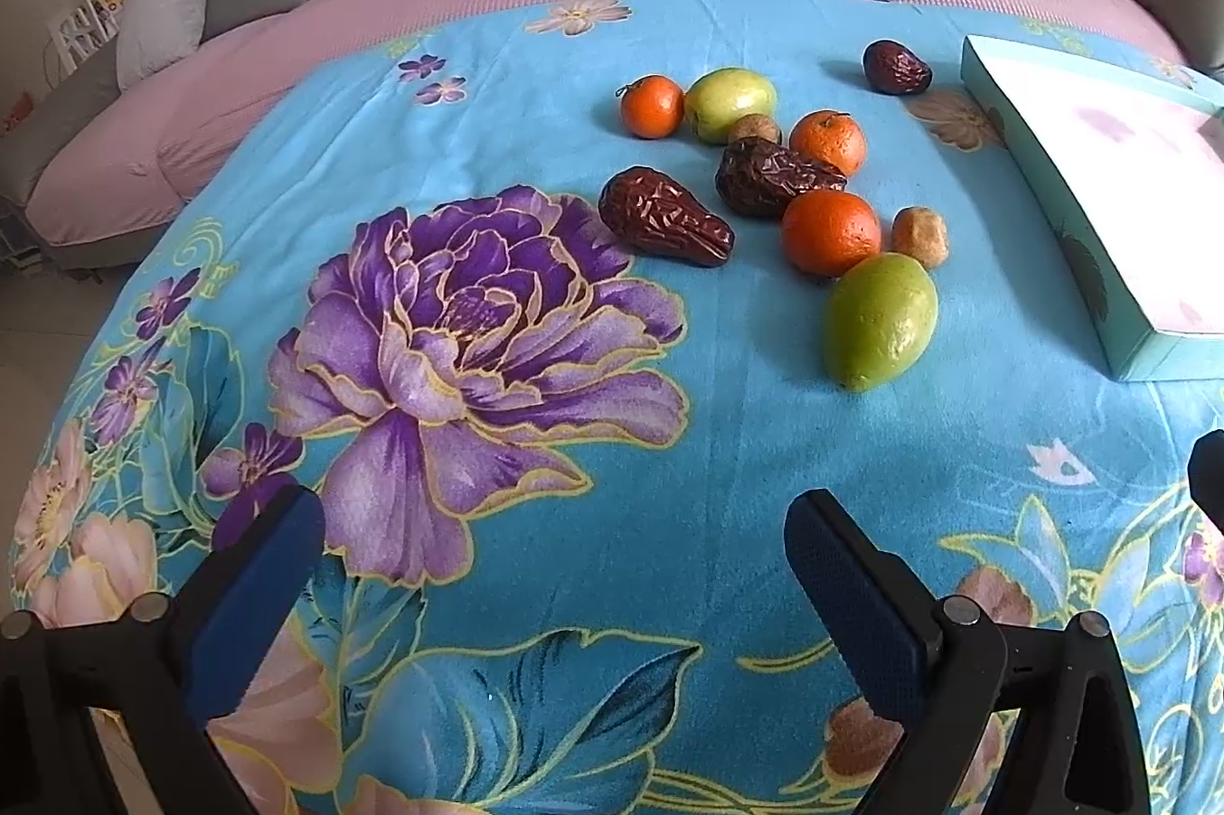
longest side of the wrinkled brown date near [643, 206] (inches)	2
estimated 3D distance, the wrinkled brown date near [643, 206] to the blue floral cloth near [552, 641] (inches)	6
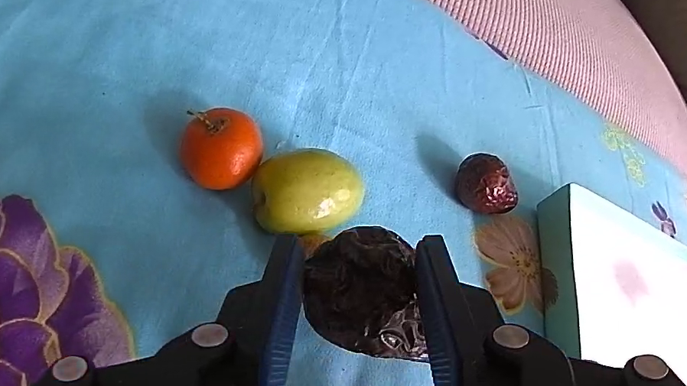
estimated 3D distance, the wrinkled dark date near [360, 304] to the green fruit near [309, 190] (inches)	3
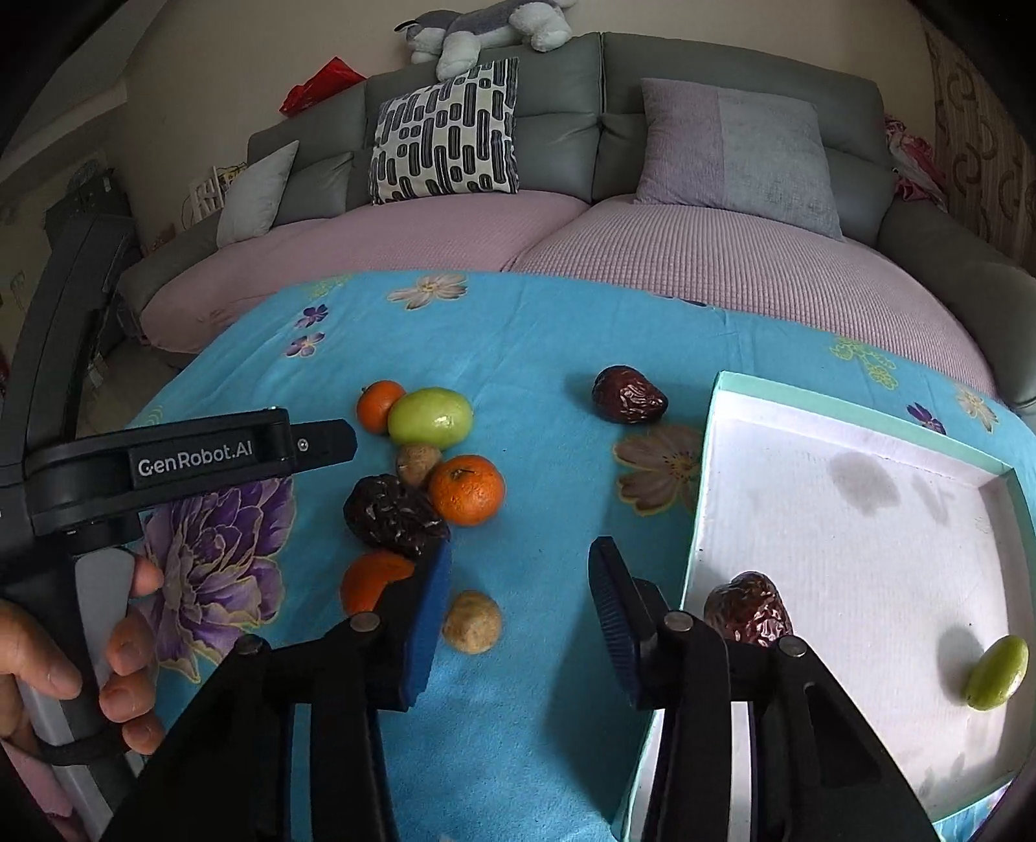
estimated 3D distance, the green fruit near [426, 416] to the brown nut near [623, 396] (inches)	4
